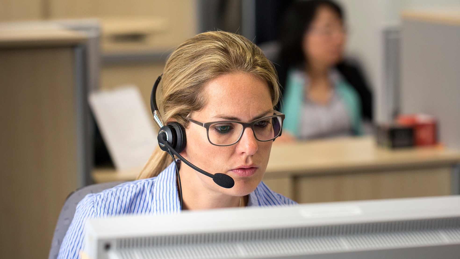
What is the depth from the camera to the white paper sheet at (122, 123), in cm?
307.4
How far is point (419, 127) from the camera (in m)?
3.488
